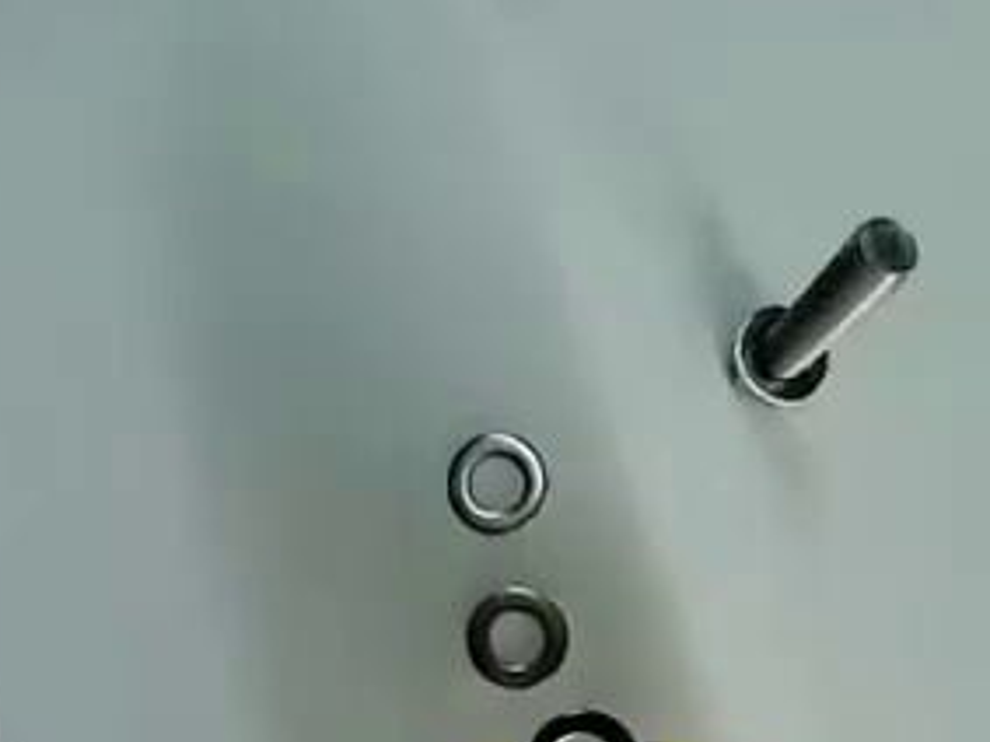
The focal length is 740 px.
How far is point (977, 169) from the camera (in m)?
0.16
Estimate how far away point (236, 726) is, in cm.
13.6
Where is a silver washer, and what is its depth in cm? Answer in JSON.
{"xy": [491, 449], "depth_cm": 14.5}
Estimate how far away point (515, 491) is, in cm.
14.4
